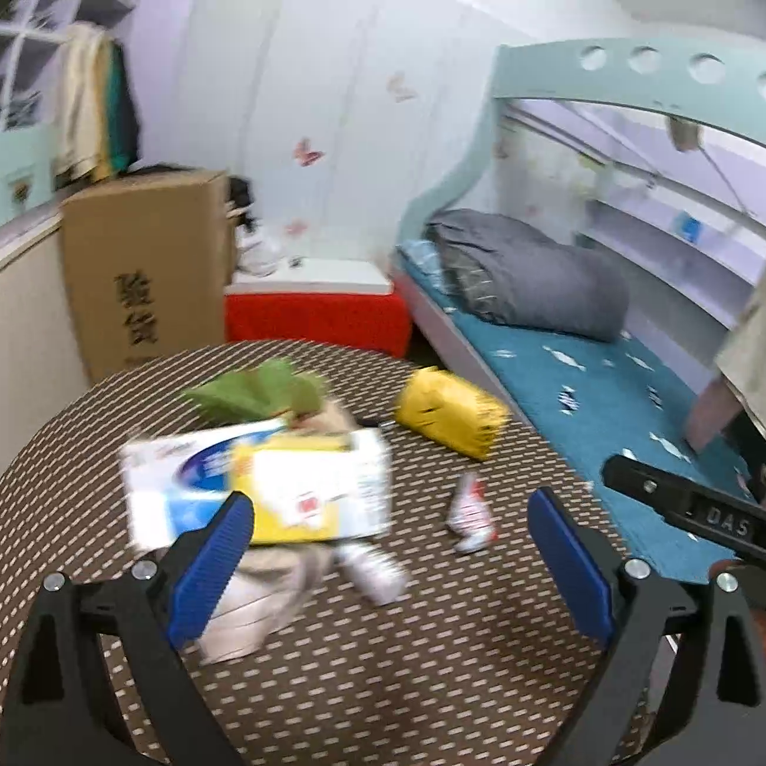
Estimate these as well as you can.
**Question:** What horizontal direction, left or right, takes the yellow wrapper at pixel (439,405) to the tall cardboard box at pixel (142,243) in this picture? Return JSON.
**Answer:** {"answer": "left"}

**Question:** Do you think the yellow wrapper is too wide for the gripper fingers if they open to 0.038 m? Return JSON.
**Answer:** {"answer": true}

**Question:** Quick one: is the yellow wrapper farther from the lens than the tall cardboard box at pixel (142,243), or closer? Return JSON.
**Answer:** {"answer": "closer"}

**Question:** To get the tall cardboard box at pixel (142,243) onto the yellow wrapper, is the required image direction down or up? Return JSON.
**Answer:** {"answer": "down"}

